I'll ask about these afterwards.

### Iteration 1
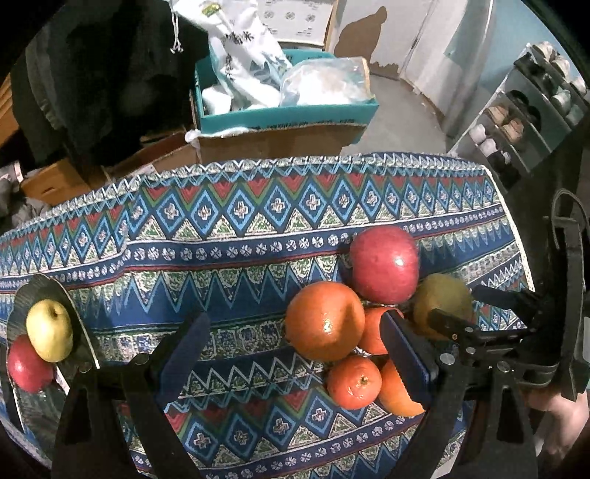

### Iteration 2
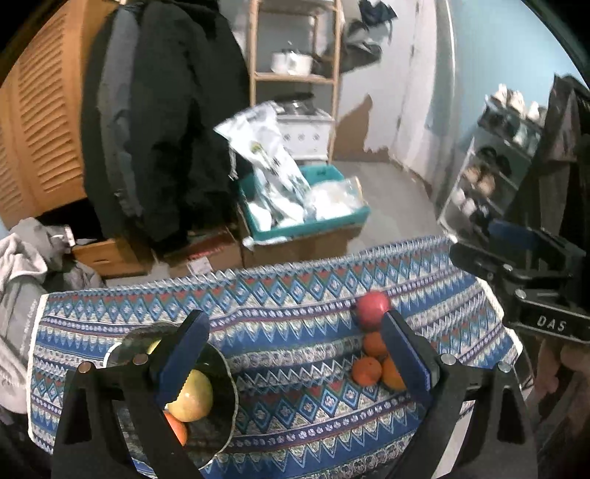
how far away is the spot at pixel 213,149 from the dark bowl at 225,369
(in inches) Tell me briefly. roughly 20 in
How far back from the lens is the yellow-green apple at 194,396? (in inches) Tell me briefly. Maybe 9 in.
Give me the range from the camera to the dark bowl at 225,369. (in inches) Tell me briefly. Close to 10 in.
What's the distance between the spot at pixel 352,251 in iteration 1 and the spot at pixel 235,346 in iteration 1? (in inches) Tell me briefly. I get 5 in.
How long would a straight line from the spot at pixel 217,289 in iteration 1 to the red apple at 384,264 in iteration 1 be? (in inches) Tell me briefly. They're about 5 in apart.
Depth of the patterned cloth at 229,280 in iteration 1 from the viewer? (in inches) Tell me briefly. About 8 in from the camera.
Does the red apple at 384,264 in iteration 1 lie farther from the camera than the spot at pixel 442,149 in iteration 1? no
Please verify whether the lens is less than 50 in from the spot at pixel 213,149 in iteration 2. yes
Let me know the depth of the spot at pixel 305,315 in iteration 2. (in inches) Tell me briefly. 15 in or so.
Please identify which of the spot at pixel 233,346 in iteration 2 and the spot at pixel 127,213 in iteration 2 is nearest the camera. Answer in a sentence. The spot at pixel 233,346 in iteration 2 is the nearer one.
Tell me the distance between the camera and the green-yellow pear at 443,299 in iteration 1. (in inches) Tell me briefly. 7 in or so.
